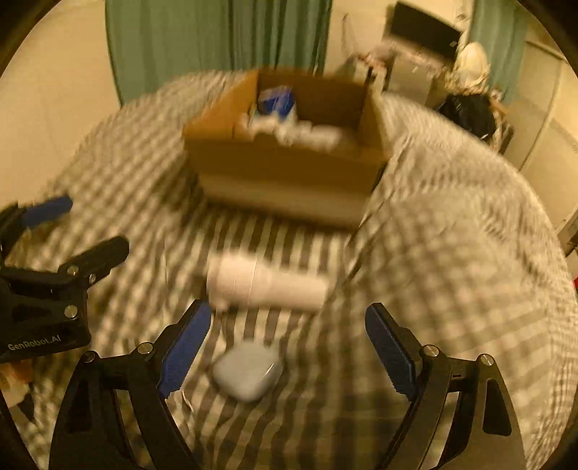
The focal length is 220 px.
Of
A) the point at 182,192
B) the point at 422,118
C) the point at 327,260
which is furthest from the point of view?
the point at 422,118

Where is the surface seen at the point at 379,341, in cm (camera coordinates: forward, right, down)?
(8.9, 4.1, 4.5)

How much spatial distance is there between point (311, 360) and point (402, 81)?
6.900 feet

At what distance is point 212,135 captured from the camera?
6.42 inches

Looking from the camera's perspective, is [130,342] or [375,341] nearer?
[375,341]

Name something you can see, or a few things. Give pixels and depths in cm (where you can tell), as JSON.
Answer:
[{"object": "white bottle", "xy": [267, 286], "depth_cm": 17.2}, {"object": "black bag", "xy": [466, 112]}, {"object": "small pale case", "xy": [247, 371], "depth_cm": 13.2}, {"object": "cardboard box", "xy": [289, 170], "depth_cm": 17.4}]

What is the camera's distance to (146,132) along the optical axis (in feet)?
0.760

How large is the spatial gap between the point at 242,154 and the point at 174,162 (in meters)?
0.140

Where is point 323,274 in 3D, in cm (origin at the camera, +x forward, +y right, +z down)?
(20.7, 3.2, 3.0)

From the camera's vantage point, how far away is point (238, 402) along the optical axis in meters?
0.134

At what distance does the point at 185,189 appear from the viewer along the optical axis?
0.240 meters

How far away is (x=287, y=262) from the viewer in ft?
0.704

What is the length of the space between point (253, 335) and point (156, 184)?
19.8 centimetres

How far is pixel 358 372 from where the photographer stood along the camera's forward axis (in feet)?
0.370

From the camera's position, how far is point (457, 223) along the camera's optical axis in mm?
176

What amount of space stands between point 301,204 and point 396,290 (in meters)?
0.113

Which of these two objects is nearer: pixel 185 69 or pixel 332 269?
pixel 332 269

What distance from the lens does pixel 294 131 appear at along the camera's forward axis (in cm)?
26.7
